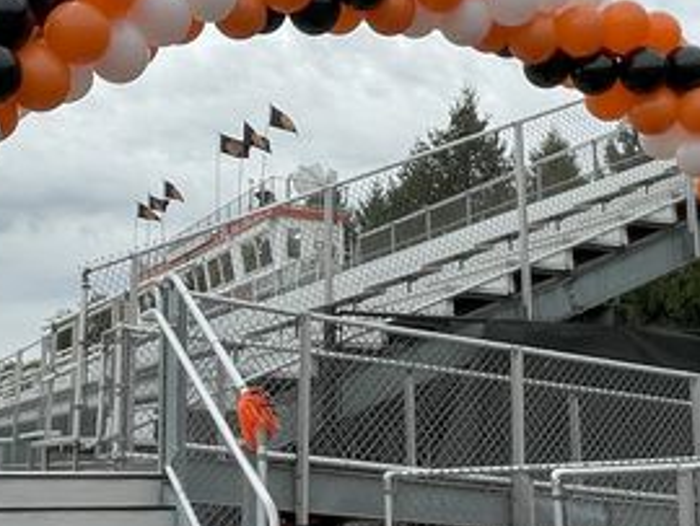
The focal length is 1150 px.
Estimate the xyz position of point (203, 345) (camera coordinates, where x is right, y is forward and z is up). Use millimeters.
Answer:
(-956, 7467, -539)

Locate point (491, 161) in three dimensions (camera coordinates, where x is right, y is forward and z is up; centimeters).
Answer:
(220, 1815, 159)

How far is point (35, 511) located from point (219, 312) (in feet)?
9.12

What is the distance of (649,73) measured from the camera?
5076 millimetres

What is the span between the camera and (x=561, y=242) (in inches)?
423

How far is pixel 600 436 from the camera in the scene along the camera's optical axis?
29.6 ft

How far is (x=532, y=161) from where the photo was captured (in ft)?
35.6

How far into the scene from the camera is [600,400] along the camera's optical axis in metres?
9.10

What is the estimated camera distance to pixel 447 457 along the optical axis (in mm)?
8347

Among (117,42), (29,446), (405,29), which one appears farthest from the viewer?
(29,446)

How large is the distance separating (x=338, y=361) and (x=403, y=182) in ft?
16.5

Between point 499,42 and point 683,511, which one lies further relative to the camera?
point 683,511

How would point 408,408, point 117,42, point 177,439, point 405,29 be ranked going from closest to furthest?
point 117,42
point 405,29
point 177,439
point 408,408

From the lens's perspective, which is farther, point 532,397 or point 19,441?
point 19,441

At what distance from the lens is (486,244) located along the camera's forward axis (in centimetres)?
1109

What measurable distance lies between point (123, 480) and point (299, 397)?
1.42 metres

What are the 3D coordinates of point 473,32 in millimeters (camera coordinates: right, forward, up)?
(510, 4807, 961)

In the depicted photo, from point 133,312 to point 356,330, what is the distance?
1.88m

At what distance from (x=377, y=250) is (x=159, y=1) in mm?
7395

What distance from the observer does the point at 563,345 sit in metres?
9.31

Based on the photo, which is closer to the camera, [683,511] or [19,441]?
[683,511]

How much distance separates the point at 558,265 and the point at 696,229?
1.29m

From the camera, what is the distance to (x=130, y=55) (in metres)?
4.06
